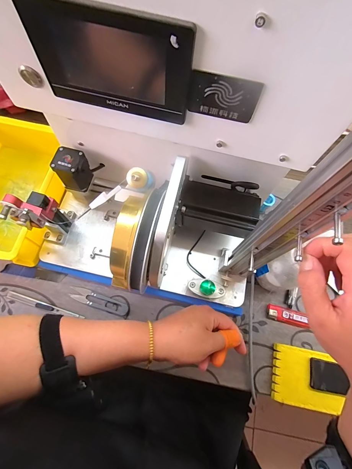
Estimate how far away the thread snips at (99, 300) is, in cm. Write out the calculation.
Opposite edges: (68, 294), (129, 310)
True span ≈ 10.6 cm
Span in pixels = √((129 − 68)² + (310 − 294)²) = 63 px
Focal length ≈ 240 px
Depth = focal length × true span / span in pixels = 240 × 10.6 / 63 = 40.4 cm
